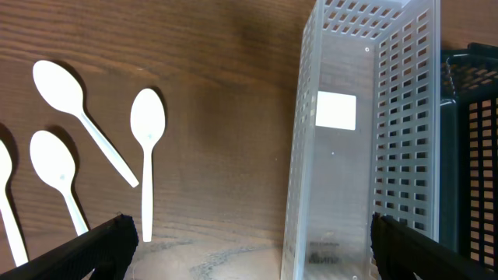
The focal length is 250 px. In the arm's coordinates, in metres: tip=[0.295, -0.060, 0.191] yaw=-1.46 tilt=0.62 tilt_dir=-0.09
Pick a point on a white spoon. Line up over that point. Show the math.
White spoon: at (52, 160)
Where the gripper would land: (224, 193)
Error right in the picture: about -0.186 m
Error up in the picture: about 0.034 m
Picture right, in the arm's axes = (cos(yaw), sin(yaw)) = (cos(-1.46), sin(-1.46)) = (0.111, -0.994)
Picture up, in the arm's axes = (-sin(yaw), cos(yaw)) = (0.994, 0.111)
Move = error right * picture right + error up * picture up = -0.186 * (0.111, -0.994) + 0.034 * (0.994, 0.111) = (0.013, 0.189) m
Target = tip + move = (0.295, -0.060) + (0.013, 0.189) = (0.308, 0.129) m
Distance to move = sqrt(0.013^2 + 0.189^2) = 0.189 m
Lined up to begin with (within 0.02 m)? 0.189 >= 0.02, so no
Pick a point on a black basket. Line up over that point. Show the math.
Black basket: at (469, 65)
Where the gripper would land: (224, 193)
Error right in the picture: about 0.269 m
Error up in the picture: about 0.147 m
Picture right, in the arm's axes = (cos(yaw), sin(yaw)) = (cos(-1.46), sin(-1.46)) = (0.111, -0.994)
Picture up, in the arm's axes = (-sin(yaw), cos(yaw)) = (0.994, 0.111)
Move = error right * picture right + error up * picture up = 0.269 * (0.111, -0.994) + 0.147 * (0.994, 0.111) = (0.176, -0.251) m
Target = tip + move = (0.295, -0.060) + (0.176, -0.251) = (0.471, -0.311) m
Distance to move = sqrt(0.176^2 + (-0.251)^2) = 0.307 m
Lined up to begin with (within 0.02 m)? 0.307 >= 0.02, so no
